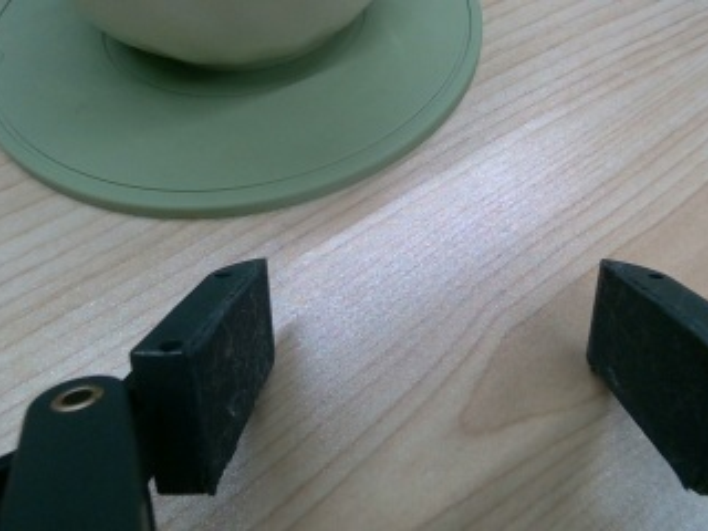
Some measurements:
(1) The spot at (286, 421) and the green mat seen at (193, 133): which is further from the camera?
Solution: The more distant is the green mat seen at (193, 133).
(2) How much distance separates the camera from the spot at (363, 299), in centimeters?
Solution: I'd estimate 11.1 centimeters.
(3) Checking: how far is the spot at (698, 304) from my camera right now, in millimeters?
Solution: Roughly 68 millimeters from the viewpoint.
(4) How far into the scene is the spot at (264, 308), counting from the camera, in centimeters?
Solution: Its depth is about 8.9 centimeters.
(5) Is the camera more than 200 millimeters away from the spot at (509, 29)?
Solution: No
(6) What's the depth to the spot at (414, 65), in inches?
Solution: It's about 5.7 inches away.
